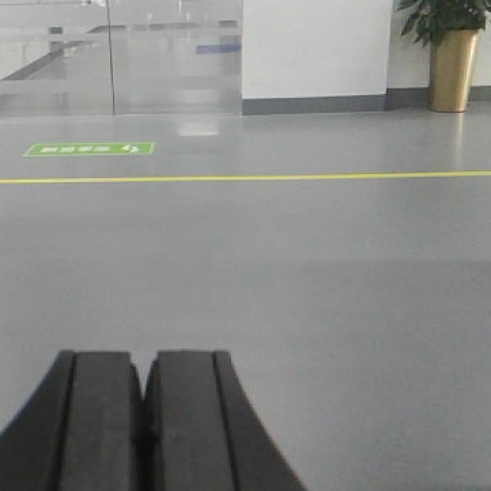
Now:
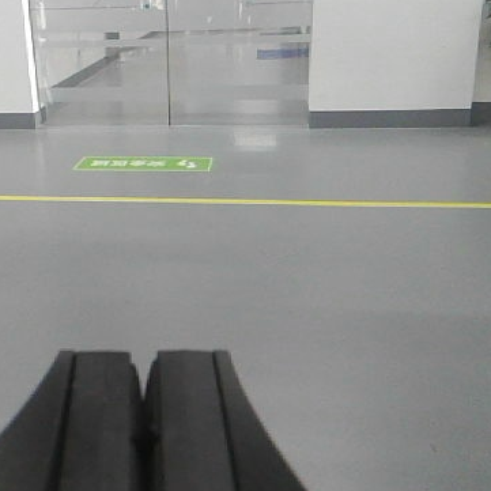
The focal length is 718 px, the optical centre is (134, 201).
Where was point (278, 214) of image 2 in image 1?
[214, 189]
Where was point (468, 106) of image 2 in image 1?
[383, 92]
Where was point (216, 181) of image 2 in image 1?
[158, 163]
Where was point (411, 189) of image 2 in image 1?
[331, 165]
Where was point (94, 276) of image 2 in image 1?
[49, 245]
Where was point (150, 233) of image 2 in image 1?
[99, 208]
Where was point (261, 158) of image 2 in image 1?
[199, 142]
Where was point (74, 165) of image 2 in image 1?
[24, 152]
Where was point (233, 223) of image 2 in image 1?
[174, 198]
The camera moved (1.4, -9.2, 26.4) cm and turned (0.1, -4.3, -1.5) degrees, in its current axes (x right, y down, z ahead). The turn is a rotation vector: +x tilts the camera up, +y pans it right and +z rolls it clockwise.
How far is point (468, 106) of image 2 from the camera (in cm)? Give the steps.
In image 1: (383, 92)
Lens distortion: too large to triangulate
Estimated depth ≈ 426.4 cm
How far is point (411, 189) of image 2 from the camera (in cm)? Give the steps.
In image 1: (331, 165)
Lens distortion: too large to triangulate
Estimated depth ≈ 319.3 cm
